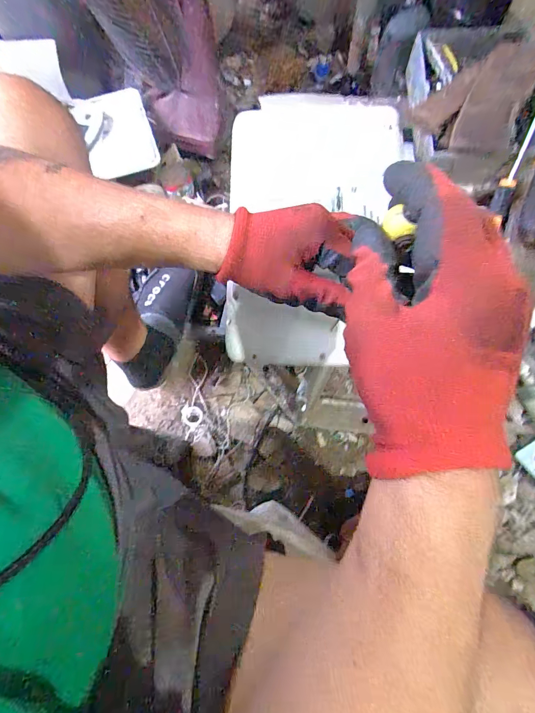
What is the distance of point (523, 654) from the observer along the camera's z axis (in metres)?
0.222

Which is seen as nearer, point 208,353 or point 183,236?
point 183,236

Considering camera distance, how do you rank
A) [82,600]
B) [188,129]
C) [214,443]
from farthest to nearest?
[188,129], [214,443], [82,600]

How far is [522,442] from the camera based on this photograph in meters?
0.702

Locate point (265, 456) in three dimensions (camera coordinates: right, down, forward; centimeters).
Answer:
(-0.4, 20.7, 74.8)

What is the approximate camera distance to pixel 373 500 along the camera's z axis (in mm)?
169

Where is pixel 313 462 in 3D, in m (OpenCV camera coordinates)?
(0.094, 0.216, 0.740)

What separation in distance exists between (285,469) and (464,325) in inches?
25.17

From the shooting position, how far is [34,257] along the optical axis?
0.285 metres

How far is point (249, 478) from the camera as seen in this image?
736 millimetres

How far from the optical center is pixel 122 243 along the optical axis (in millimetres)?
283

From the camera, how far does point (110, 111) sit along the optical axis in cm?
82.7

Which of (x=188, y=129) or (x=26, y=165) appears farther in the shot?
(x=188, y=129)

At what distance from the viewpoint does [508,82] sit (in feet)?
1.462

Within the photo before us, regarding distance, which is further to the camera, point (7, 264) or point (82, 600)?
point (7, 264)

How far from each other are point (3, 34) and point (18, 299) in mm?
770

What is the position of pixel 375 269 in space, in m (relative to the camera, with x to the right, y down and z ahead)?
(0.056, -0.046, 0.188)

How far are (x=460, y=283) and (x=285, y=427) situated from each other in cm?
62.9

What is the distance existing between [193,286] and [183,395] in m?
0.237

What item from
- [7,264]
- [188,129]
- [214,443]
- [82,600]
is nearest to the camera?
[82,600]

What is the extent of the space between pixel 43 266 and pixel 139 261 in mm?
76

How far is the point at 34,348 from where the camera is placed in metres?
0.345

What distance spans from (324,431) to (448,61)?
623 millimetres
